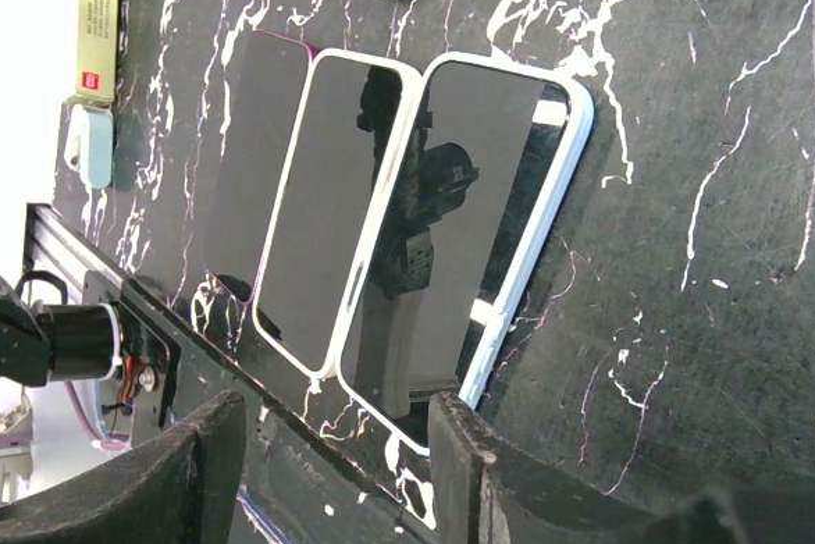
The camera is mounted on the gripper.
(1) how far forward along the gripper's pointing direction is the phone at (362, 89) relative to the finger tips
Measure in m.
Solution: 0.176
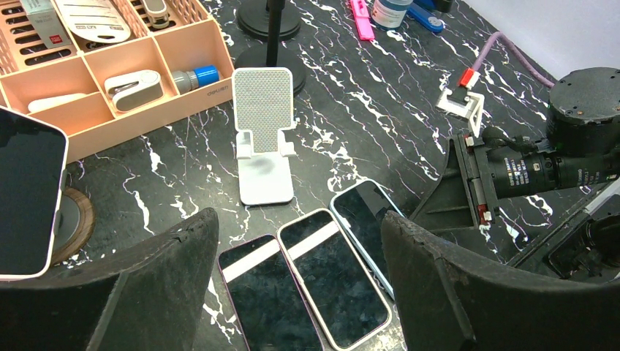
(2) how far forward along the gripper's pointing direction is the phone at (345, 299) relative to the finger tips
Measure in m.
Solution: 0.037
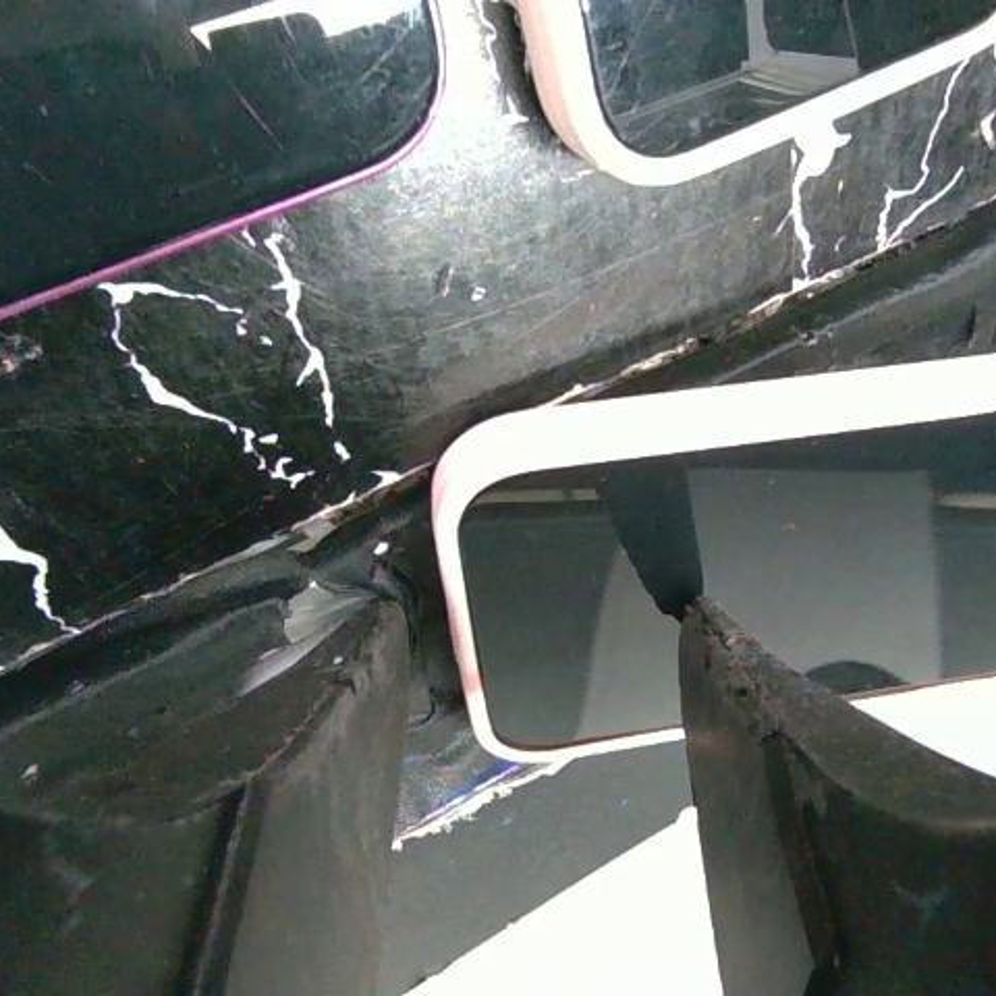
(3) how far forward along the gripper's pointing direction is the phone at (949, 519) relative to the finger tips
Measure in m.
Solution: 0.009
